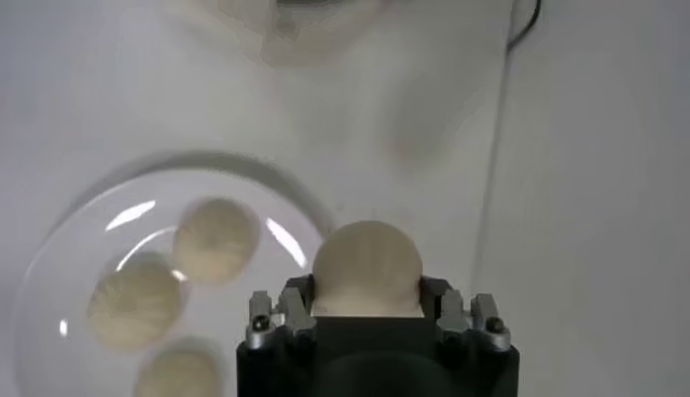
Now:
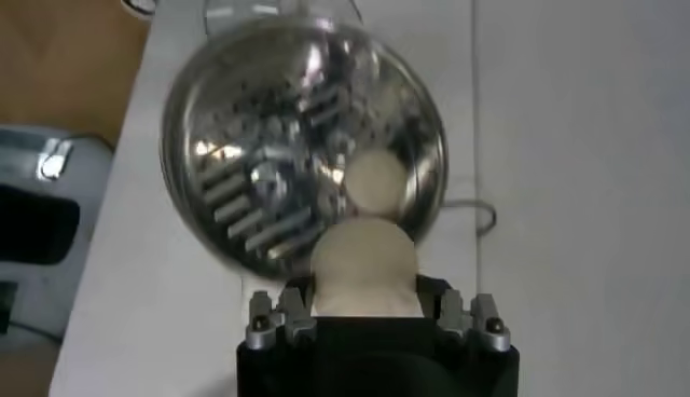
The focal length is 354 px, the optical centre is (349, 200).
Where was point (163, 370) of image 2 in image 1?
[87, 145]
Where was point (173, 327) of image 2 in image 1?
[103, 99]
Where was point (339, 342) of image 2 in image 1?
on the gripper
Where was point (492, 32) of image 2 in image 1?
out of view
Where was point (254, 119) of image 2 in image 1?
out of view
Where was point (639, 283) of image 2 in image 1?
[667, 177]
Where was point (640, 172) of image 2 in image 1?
out of view
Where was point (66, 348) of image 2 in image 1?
out of view
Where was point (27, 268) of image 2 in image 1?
out of view
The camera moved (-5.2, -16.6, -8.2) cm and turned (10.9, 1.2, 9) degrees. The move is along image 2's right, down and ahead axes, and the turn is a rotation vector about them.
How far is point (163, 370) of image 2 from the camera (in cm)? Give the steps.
Same point in image 1: (87, 145)
Lens distortion: small
With the camera's turn undone = (87, 145) rotated by (-10.9, -1.2, -9) degrees = (75, 255)
Disparity in y = 255 - 370 = -115 px
Pixels from centre = 255 - 200 = 55 px
Depth = (focal length * move down - pixels from centre * move ahead) / disparity = (354 * (-16.6) - 55 * (-8.2)) / (-115) = (-5876.4 - (-451)) / (-115) = -5425.4 / (-115) = 47.2 cm
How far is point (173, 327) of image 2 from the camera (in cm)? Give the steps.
Same point in image 1: (103, 99)
Lens distortion: small
With the camera's turn undone = (103, 99) rotated by (-10.9, -1.2, -9) degrees = (91, 207)
Disparity in y = 207 - 327 = -120 px
Pixels from centre = 207 - 200 = 7 px
Depth = (focal length * move down - pixels from centre * move ahead) / disparity = (354 * (-16.6) - 7 * (-8.2)) / (-120) = (-5876.4 - (-57.4)) / (-120) = -5819 / (-120) = 48.5 cm
